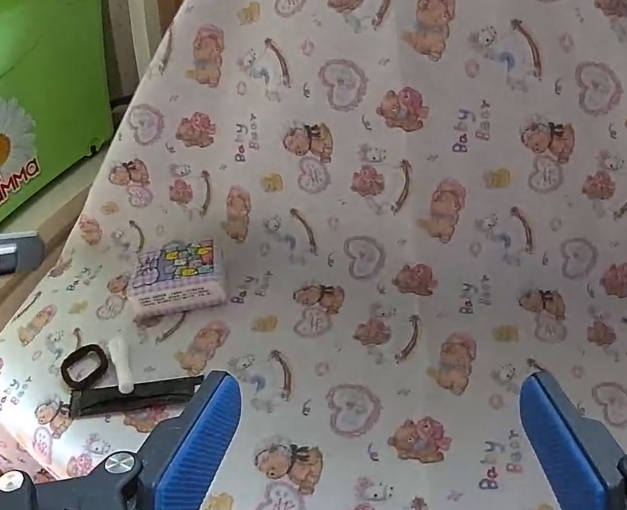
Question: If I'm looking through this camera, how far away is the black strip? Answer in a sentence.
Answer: From where the picture was taken, the black strip is about 24.5 cm away.

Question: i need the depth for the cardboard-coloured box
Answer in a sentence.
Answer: I can't spot any cardboard-coloured box.

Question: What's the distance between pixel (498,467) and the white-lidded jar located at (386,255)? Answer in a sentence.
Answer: I can't see the white-lidded jar here.

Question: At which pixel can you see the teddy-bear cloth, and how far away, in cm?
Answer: (417,210), 29.9 cm

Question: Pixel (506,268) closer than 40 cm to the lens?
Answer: yes

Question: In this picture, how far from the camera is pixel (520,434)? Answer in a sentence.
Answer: Looking through the camera, pixel (520,434) is about 20.7 cm away.

